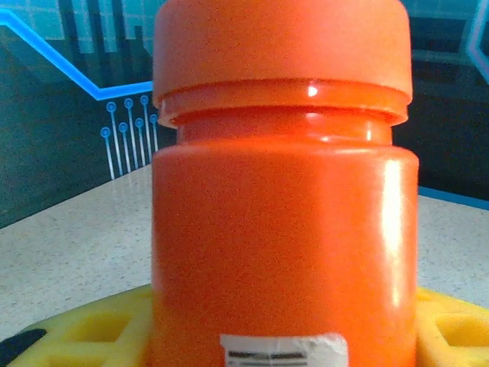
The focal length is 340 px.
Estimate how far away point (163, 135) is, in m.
0.68
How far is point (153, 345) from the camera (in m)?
0.06
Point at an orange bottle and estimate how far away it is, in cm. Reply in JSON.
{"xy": [283, 226], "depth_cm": 4.3}
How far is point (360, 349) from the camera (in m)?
0.05
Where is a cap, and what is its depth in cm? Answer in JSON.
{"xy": [237, 31], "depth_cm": 4.7}
